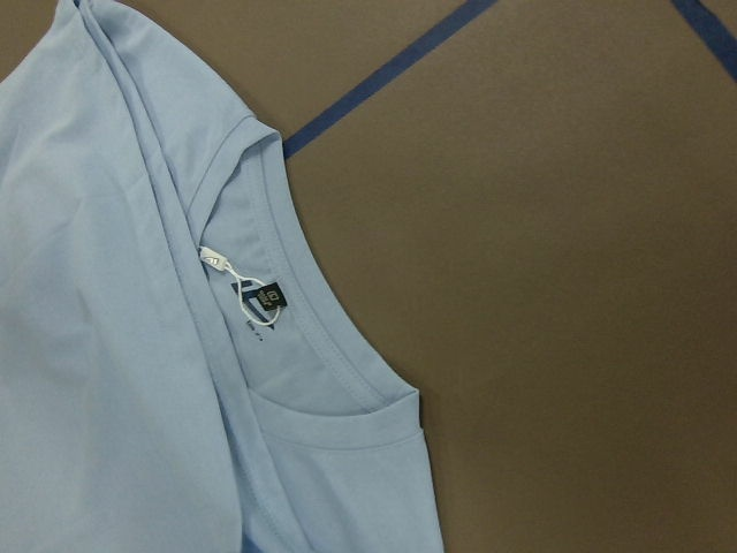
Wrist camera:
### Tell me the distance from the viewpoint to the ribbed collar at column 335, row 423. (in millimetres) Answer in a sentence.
The ribbed collar at column 335, row 423 appears at a camera distance of 274 millimetres.

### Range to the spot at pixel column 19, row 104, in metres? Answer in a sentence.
The distance between the lens and the spot at pixel column 19, row 104 is 0.380 metres.

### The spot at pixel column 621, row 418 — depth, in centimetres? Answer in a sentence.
The camera is separated from the spot at pixel column 621, row 418 by 22.7 centimetres.

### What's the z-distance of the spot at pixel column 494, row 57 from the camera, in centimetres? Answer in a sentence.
The distance from the camera to the spot at pixel column 494, row 57 is 25.7 centimetres.

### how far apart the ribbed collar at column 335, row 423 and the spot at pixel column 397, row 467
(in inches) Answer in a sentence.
The straight-line distance between the ribbed collar at column 335, row 423 and the spot at pixel column 397, row 467 is 1.5 inches.

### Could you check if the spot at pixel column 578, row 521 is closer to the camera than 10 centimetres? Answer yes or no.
No.

